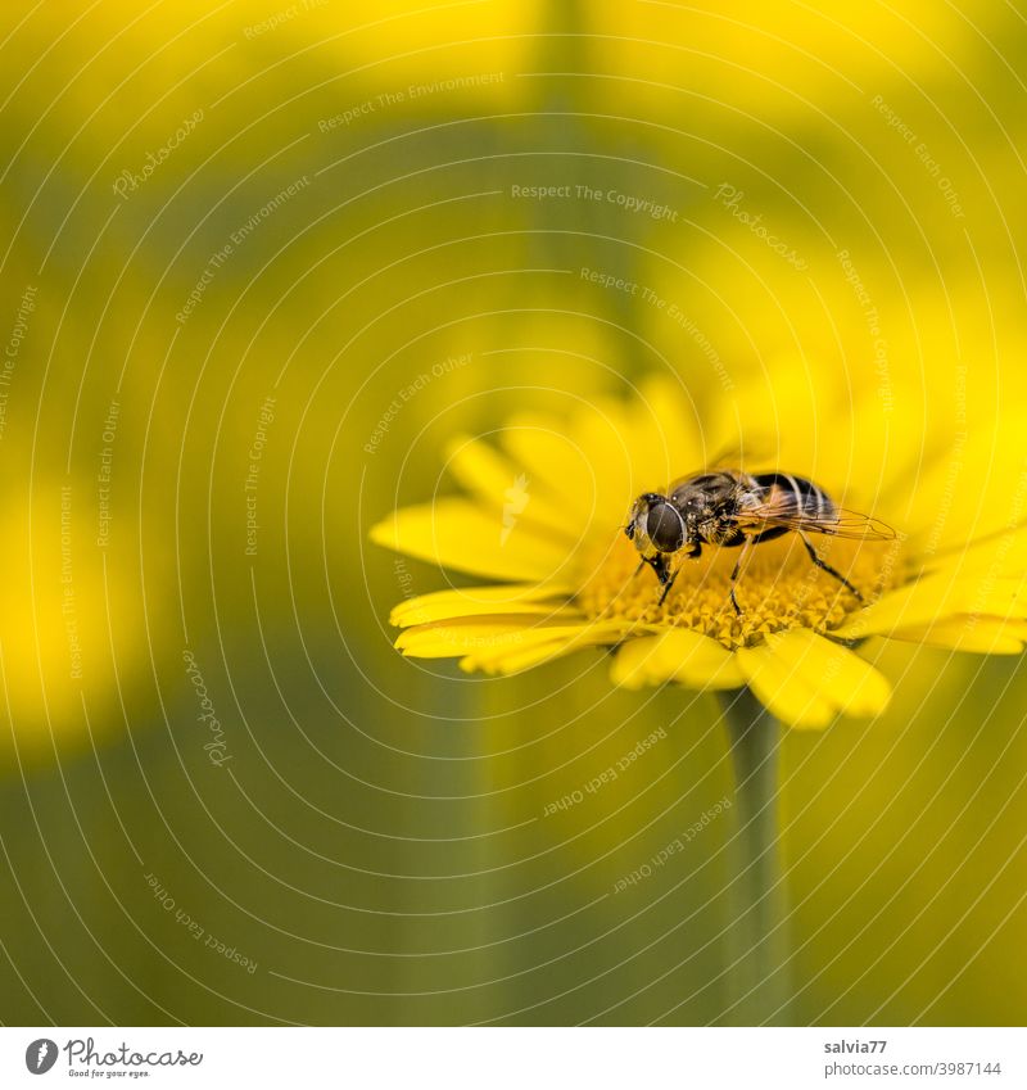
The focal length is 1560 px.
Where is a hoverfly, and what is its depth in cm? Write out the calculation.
Pixel: (740, 521)
Opposite edges: (624, 529), (888, 527)
Apparent span = sqrt((888 - 624)^2 + (529 - 527)^2) = 264 px
Physical span: about 1.1 cm
Distance = focal length * physical span / apparent span = 1560 * 1.1 / 264 = 6.5 cm
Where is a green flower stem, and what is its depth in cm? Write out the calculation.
Pixel: (756, 868)
Opposite edges: (746, 688), (761, 1022)
Apparent span = sqrt((761 - 746)^2 + (1022 - 688)^2) = 334 px
Physical span: about 1.5 cm
Distance = focal length * physical span / apparent span = 1560 * 1.5 / 334 = 7.0 cm
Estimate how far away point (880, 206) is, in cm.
7.2
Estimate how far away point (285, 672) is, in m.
0.071
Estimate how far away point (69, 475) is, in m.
0.072
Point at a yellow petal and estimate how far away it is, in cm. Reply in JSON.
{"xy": [496, 637], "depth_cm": 6.4}
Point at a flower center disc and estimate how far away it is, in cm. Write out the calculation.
Pixel: (756, 588)
Opposite edges: (577, 596), (895, 580)
Apparent span = sqrt((895 - 577)^2 + (596 - 580)^2) = 318 px
Physical span: about 1.3 cm
Distance = focal length * physical span / apparent span = 1560 * 1.3 / 318 = 6.4 cm
